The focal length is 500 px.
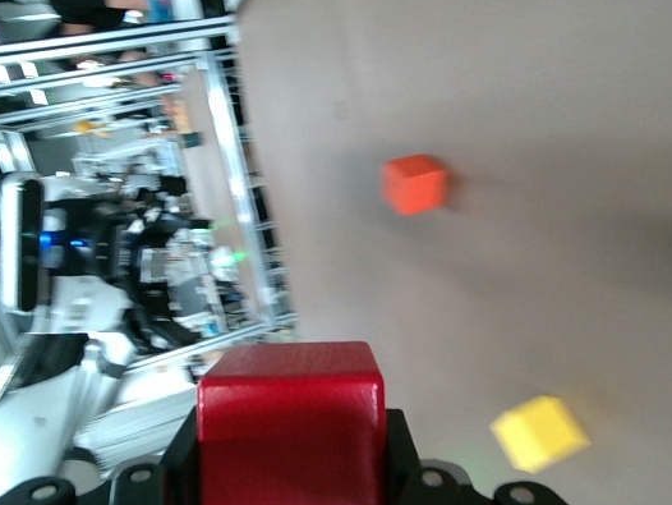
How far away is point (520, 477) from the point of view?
1.919 feet

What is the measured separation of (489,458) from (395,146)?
0.425 metres

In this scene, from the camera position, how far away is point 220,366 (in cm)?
14.6

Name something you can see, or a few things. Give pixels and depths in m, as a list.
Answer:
- red block (290, 446): 0.134 m

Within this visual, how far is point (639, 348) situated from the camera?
14.83 inches

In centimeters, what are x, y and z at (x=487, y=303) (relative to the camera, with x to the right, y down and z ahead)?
(16.8, 5.7, 55.1)

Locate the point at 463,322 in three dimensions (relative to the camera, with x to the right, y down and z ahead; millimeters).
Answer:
(157, 87, 613)

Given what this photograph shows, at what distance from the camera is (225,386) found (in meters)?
0.134

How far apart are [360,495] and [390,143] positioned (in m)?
0.571

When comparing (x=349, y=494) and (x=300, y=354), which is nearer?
(x=349, y=494)

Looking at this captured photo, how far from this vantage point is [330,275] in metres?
1.079

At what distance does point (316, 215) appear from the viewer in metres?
1.058

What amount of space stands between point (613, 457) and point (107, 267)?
0.457 metres

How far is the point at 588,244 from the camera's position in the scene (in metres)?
0.395

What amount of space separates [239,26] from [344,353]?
1241 millimetres

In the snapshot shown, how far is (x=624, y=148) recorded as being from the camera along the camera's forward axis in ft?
1.126

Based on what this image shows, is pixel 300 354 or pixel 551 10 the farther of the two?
pixel 551 10

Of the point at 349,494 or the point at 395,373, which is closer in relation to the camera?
the point at 349,494
